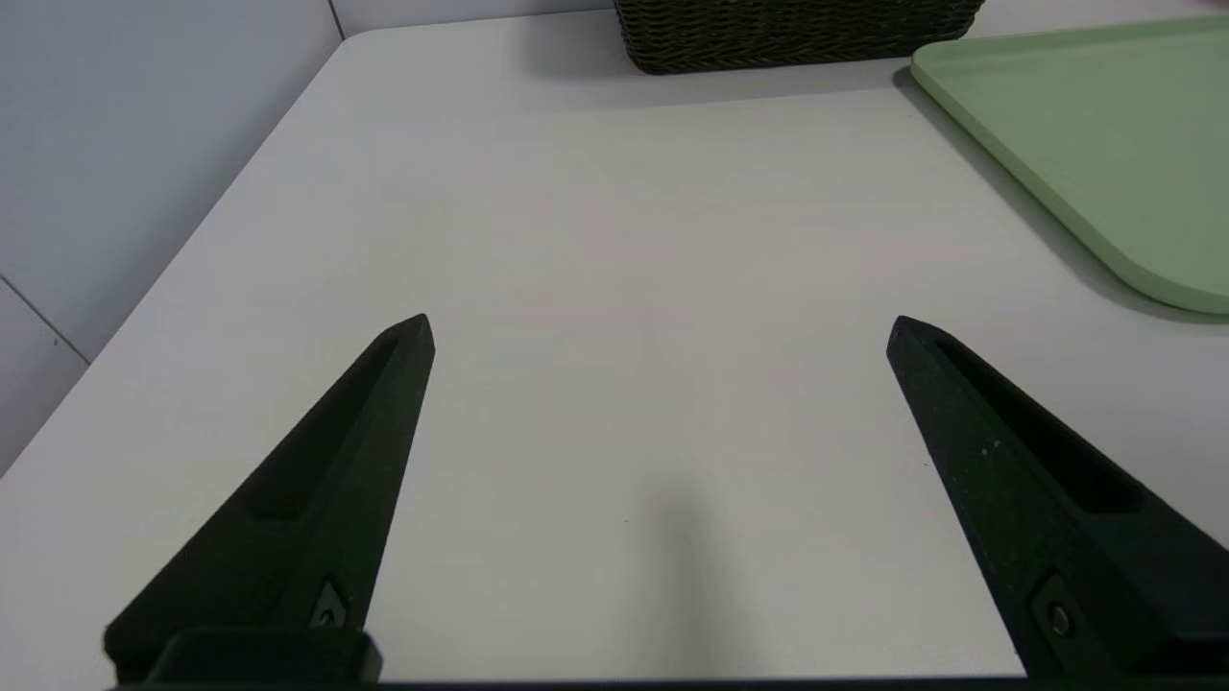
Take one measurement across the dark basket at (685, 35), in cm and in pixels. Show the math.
True span: about 23.0 cm
Edges: (623, 36), (958, 36)
Span in the image = 958 - 623 = 335 px
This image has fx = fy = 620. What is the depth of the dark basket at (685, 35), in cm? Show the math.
Distance = focal length * true span / span in the image = 620 * 23.0 / 335 = 42.6 cm
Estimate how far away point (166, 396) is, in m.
0.25
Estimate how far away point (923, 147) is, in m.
0.34
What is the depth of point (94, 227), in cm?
30.2
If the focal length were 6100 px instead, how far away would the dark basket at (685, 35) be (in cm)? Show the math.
Distance = focal length * true span / span in the image = 6100 * 23.0 / 335 = 418.8 cm
